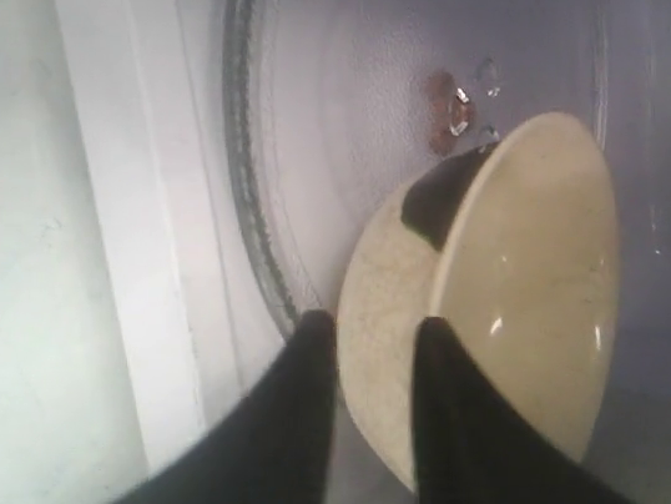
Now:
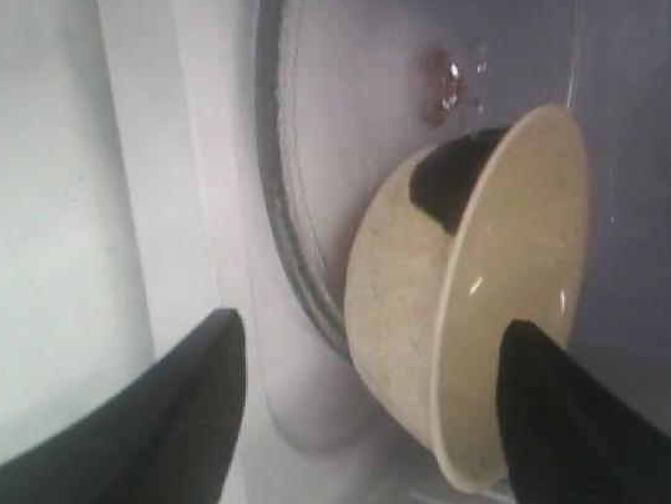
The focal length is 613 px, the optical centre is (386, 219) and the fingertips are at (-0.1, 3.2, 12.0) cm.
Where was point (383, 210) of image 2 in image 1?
[374, 234]
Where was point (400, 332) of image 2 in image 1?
[388, 369]
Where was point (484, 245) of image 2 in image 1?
[500, 276]
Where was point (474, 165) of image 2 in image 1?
[468, 173]
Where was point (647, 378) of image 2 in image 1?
out of view
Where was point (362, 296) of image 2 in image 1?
[352, 331]
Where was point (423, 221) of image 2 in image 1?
[413, 240]
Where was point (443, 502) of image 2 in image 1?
out of view
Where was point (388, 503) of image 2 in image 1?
out of view
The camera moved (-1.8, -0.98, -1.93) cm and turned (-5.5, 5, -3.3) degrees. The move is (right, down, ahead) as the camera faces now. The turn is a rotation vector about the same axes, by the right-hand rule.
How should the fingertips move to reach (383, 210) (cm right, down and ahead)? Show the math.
Match in image 1: (374, 234)
Lens distortion: small
Without the rotation = (374, 234) rotated by (5.5, -5, 3.3) degrees = (321, 173)
Shift in x = 321 - 383 = -62 px
Pixels from centre = 321 - 386 = -65 px
Depth = (focal length * move right - pixels from centre * move ahead) / shift = (613 * (-1.8) - (-65) * (-1.93)) / (-62) = (-1103.4 - 125.45) / (-62) = -1228.85 / (-62) = 19.8 cm
Right of the camera = (x - centre x) * depth / focal length = (383 - 386) * 19.8 / 613 = -0.1 cm
Down from the camera = (y - centre y) * depth / focal length = (210 - 219) * 19.8 / 613 = -0.3 cm
From the fingertips = (right, down, depth) - fingertips = (-0.1, -0.3, 19.8) - (-0.1, 3.2, 12.0) = (0.0, -3.5, 7.8) cm
Between the fingers? no
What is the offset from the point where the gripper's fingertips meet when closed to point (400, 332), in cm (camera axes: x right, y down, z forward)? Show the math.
Match in image 1: (388, 369)
Lens distortion: small
Without the rotation = (388, 369) rotated by (5.5, -5, 3.3) degrees = (328, 307)
Shift in x = 328 - 400 = -72 px
Pixels from centre = 328 - 386 = -58 px
Depth = (focal length * move right - pixels from centre * move ahead) / shift = (613 * (-1.8) - (-58) * (-1.93)) / (-72) = (-1103.4 - 111.94) / (-72) = -1215.34 / (-72) = 16.9 cm
Right of the camera = (x - centre x) * depth / focal length = (400 - 386) * 16.9 / 613 = 0.4 cm
Down from the camera = (y - centre y) * depth / focal length = (332 - 219) * 16.9 / 613 = 3.1 cm
From the fingertips = (right, down, depth) - fingertips = (0.4, 3.1, 16.9) - (-0.1, 3.2, 12.0) = (0.5, -0.1, 4.9) cm
Between the fingers? no
